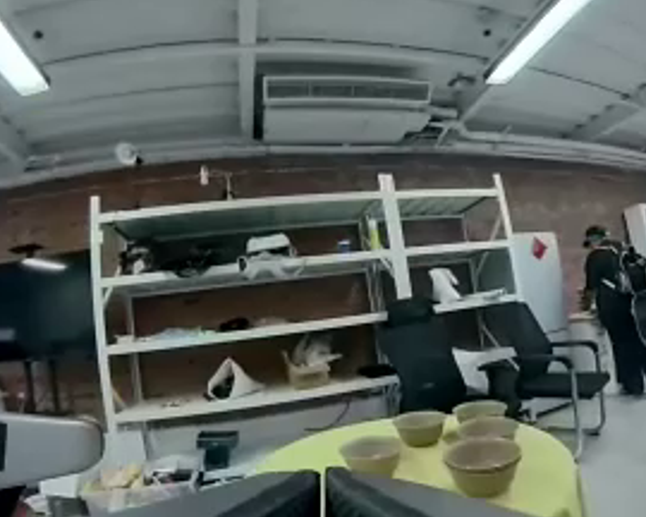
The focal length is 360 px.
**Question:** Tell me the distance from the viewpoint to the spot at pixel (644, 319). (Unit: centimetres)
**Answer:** 243.8 cm

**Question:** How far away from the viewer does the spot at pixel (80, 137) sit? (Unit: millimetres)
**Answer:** 2923 mm

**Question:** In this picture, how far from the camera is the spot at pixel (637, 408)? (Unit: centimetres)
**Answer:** 219.2 cm

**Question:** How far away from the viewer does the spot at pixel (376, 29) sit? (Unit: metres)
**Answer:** 2.377 m

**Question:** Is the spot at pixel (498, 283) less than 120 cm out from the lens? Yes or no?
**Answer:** no

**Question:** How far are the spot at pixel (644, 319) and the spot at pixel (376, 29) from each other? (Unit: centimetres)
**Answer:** 314.1 cm

